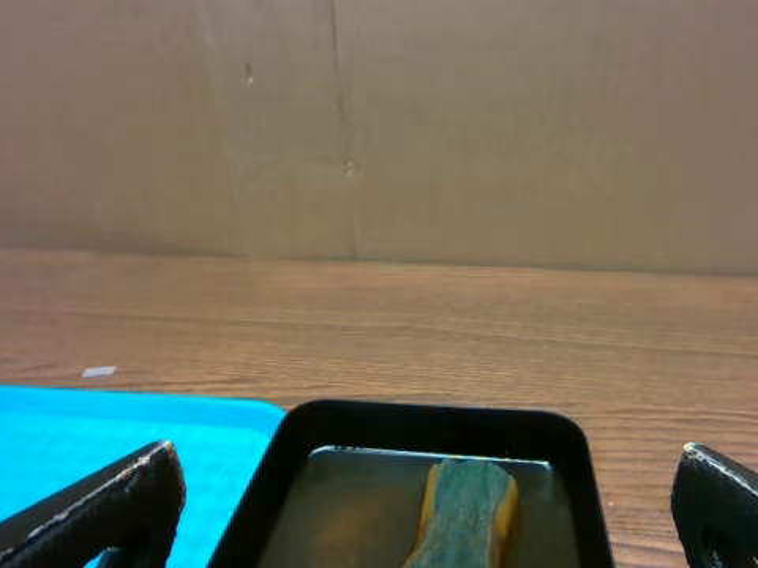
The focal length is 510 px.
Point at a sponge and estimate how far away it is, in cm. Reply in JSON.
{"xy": [465, 504], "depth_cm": 27.4}
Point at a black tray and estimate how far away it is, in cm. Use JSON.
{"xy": [430, 425], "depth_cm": 33.4}
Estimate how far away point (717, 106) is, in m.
0.526
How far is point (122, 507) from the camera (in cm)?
7.7
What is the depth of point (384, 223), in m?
0.633
